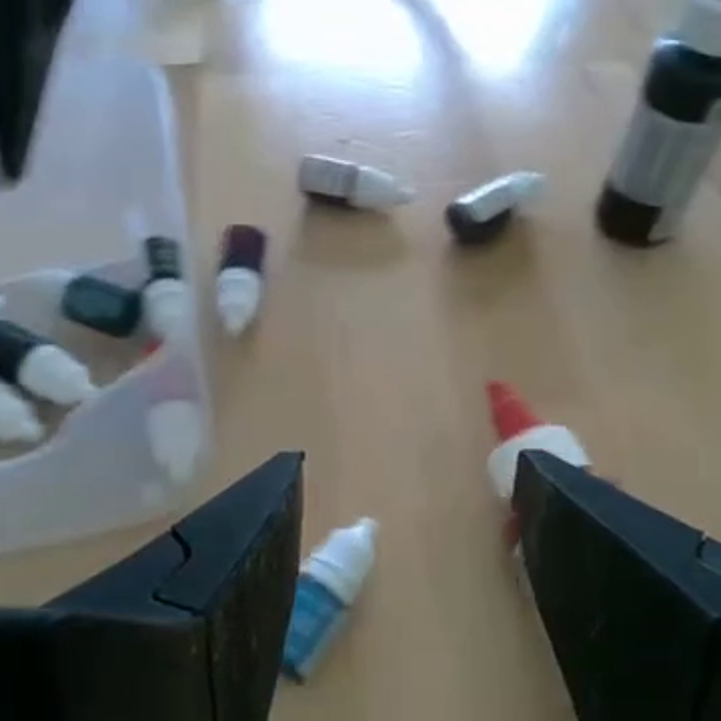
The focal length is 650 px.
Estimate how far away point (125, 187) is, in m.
0.30
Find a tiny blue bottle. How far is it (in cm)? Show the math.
Pixel: (333, 571)
Edges: (284, 673), (358, 522)
Apparent size = √((358 - 284)² + (673 - 522)²) = 168 px
Real size ≈ 4.5 cm
Distance from the camera = focal length × real size / apparent size = 650 × 4.5 / 168 = 17.4 cm
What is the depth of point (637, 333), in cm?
24.5
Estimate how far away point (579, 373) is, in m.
0.23
